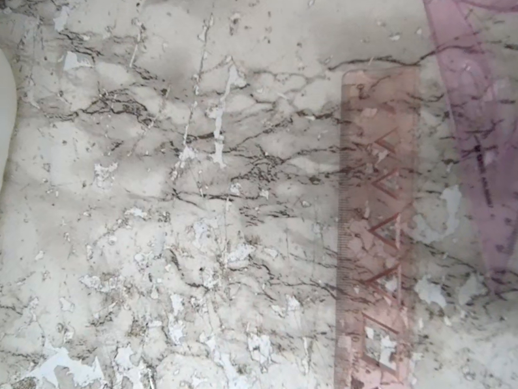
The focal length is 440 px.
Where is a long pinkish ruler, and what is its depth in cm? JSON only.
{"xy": [377, 93], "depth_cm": 18.6}
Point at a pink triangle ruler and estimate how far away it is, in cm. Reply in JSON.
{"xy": [503, 144], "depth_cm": 17.1}
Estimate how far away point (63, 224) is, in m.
0.24
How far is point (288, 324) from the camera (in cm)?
19.6
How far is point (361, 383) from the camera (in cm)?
18.5
